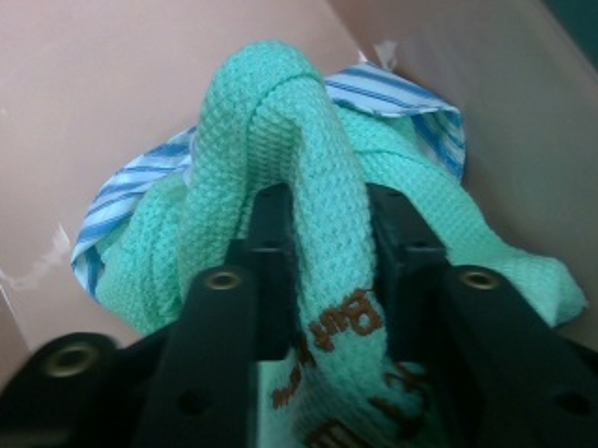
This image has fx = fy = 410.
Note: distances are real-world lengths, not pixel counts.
Question: How far is the spot at pixel column 6, row 79 away from the spot at pixel column 384, row 249? Round it.
Answer: Around 18 centimetres.

Question: Distance of the spot at pixel column 243, row 120 from the lens? Round it.
Answer: Around 10 centimetres.

Question: At what distance from the camera does the spot at pixel column 6, row 79 appear? Round it.
Answer: Around 17 centimetres.

Question: How far from the spot at pixel column 243, row 120 is the spot at pixel column 314, row 228? Round it.
Answer: Around 3 centimetres.

Question: Check whether the distance from the camera to the spot at pixel column 384, row 249 exceeds 10 centimetres. (Y/N)
Answer: N.

Question: Estimate the camera's range to the spot at pixel column 314, row 228. Round it.
Answer: Around 9 centimetres.

Question: Using depth, how far is the spot at pixel column 283, row 303 from the spot at pixel column 585, row 148? Round it.
Answer: Around 8 centimetres.

